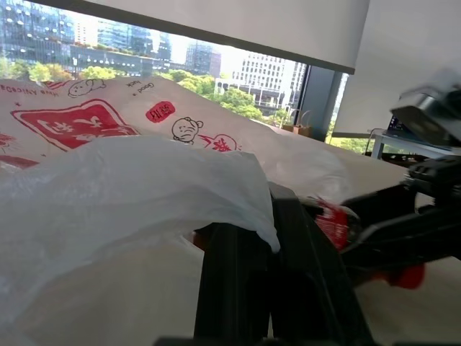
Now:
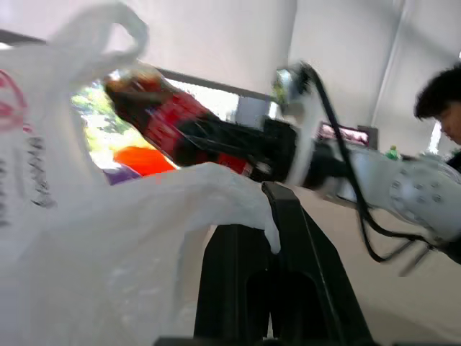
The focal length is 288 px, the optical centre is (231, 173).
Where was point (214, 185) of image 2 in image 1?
moved
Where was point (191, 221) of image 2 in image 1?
moved
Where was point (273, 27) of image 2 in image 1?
out of view
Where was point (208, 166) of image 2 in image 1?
moved
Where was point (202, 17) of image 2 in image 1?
out of view
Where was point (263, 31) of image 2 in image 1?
out of view
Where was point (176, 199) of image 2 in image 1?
moved
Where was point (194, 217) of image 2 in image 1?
moved
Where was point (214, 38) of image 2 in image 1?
out of view
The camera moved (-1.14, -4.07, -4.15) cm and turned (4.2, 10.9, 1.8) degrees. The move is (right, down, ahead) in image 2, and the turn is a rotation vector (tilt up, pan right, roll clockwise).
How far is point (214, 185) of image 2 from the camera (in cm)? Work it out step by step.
Same point in image 1: it moved, so can't triangulate
Estimated depth ≈ 7.7 cm
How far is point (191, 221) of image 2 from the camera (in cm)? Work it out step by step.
Same point in image 1: it moved, so can't triangulate
Estimated depth ≈ 8.0 cm
